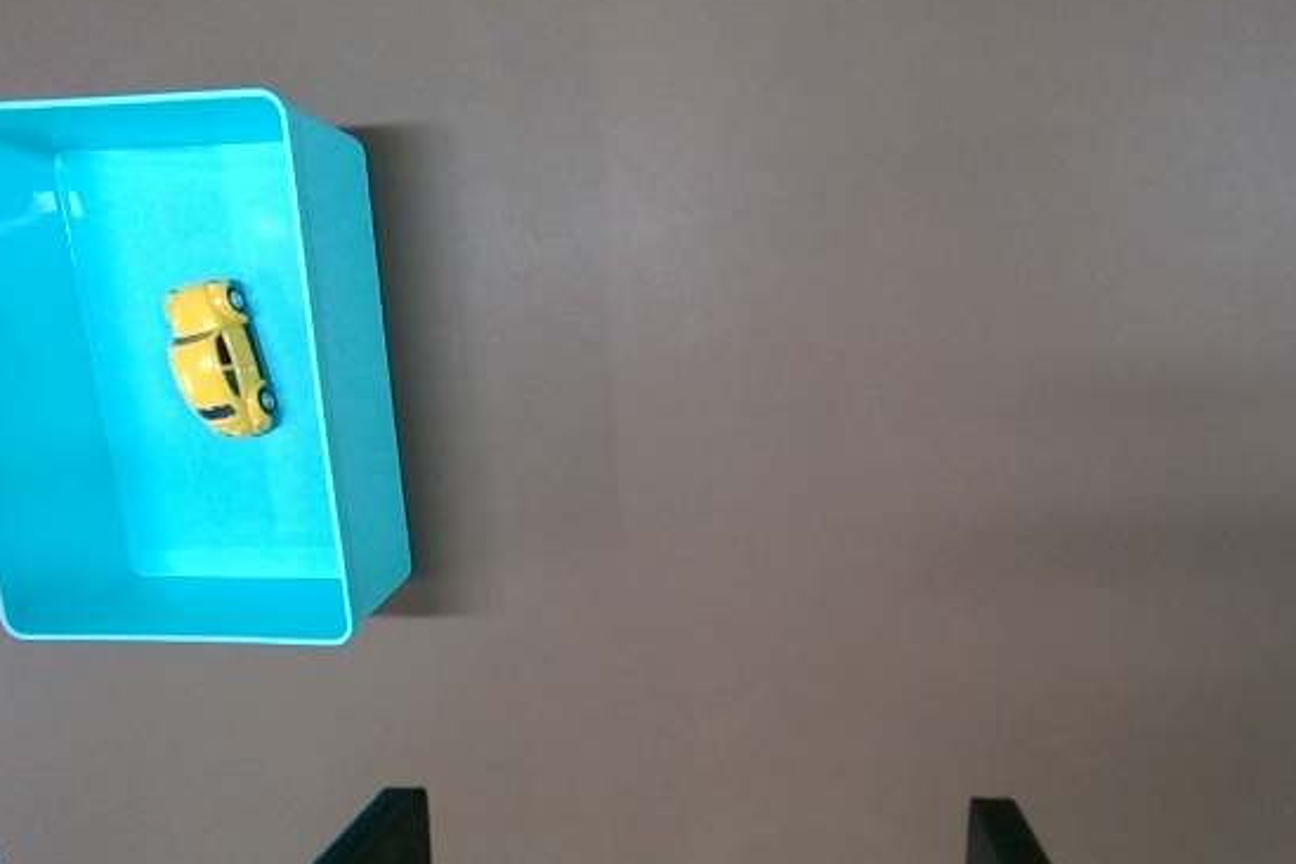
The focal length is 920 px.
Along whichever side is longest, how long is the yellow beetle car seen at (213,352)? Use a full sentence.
Tip to tip, the yellow beetle car seen at (213,352) measures about 101 millimetres.
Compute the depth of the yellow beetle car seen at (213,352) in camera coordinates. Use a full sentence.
The yellow beetle car seen at (213,352) sits 593 millimetres from the camera.
